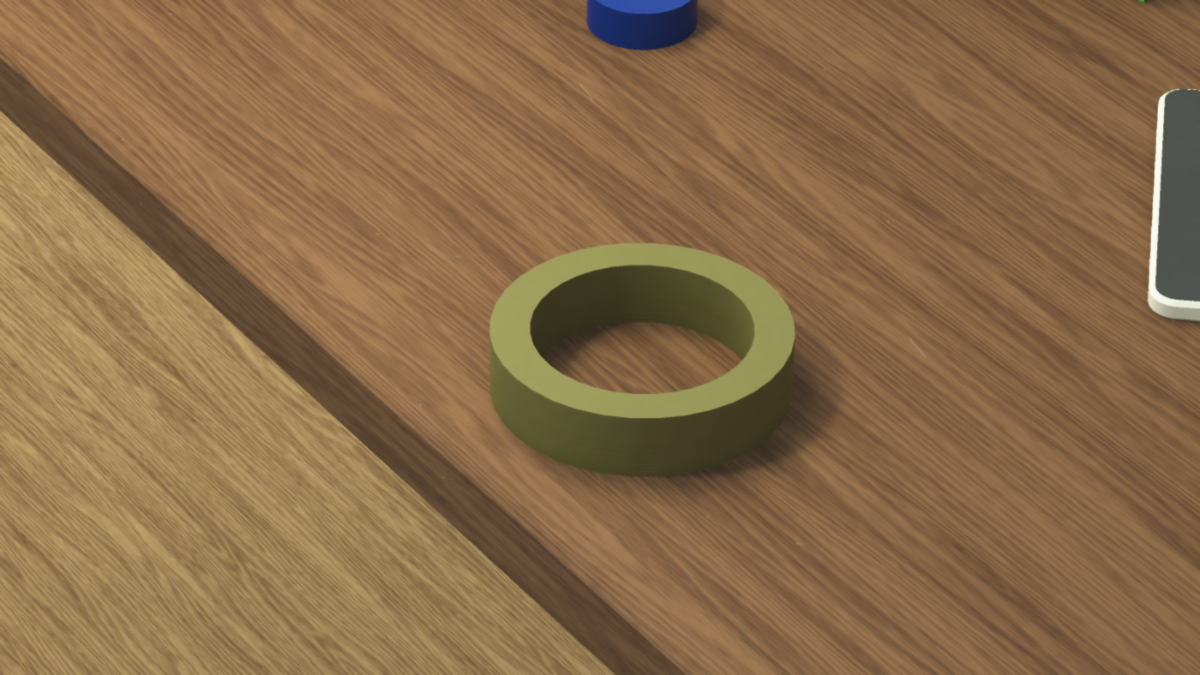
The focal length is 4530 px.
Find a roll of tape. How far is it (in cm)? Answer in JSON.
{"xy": [641, 420], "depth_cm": 148.6}
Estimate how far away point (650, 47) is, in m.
1.719
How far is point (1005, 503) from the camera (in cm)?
149.0
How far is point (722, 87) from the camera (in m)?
1.699
